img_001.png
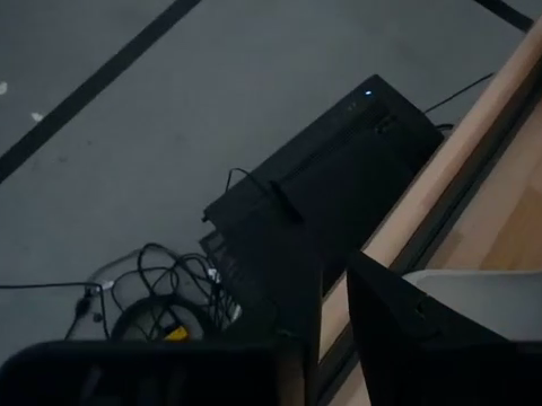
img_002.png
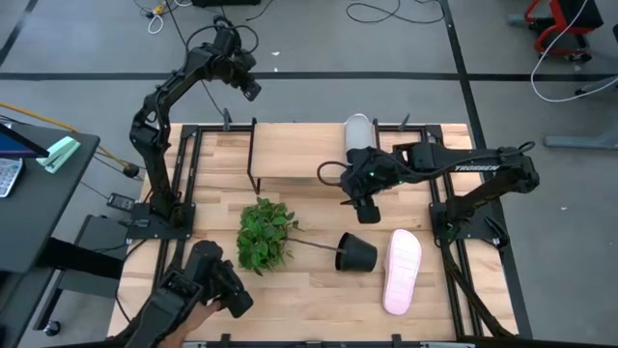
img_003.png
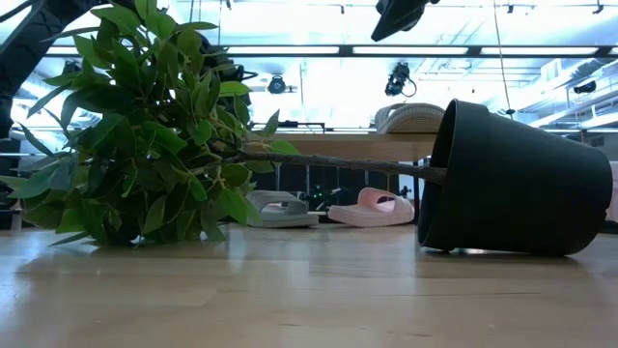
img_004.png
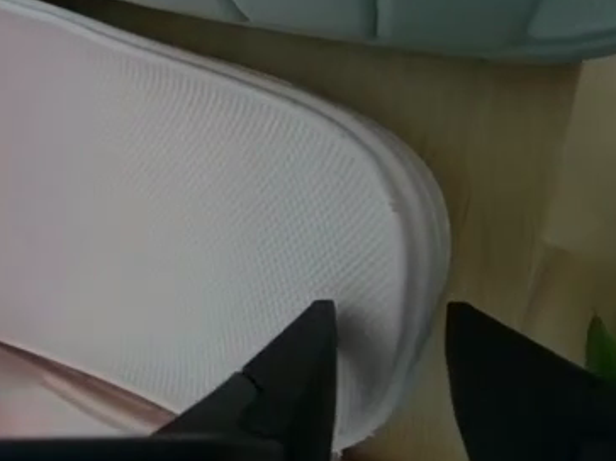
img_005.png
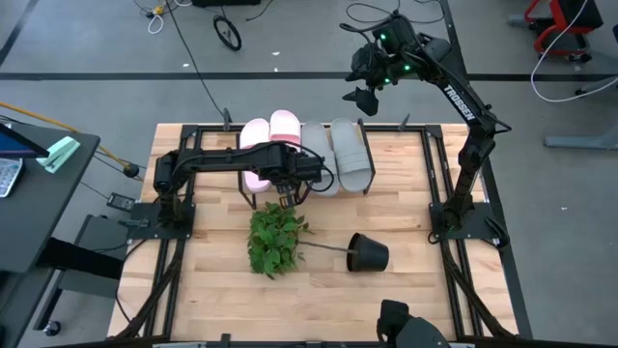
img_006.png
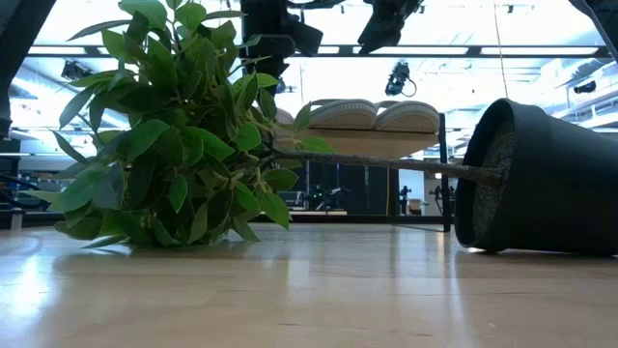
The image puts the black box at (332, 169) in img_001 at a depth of 2.2 feet.
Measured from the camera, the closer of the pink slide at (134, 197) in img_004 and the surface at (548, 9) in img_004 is the surface at (548, 9) in img_004.
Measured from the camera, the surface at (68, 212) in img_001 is 4.0 feet away.
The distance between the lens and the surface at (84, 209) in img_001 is 4.0 feet.
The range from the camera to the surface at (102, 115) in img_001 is 4.3 feet.
